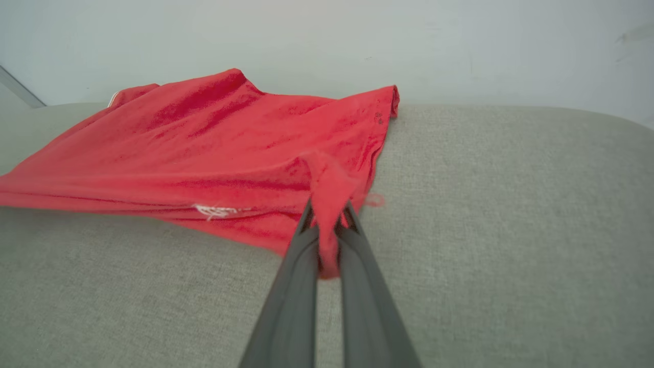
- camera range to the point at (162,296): 17.9 cm
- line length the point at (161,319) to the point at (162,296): 1.6 cm
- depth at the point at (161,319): 16.9 cm
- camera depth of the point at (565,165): 21.6 cm
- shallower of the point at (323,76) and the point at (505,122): The point at (505,122)
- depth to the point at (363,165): 23.4 cm
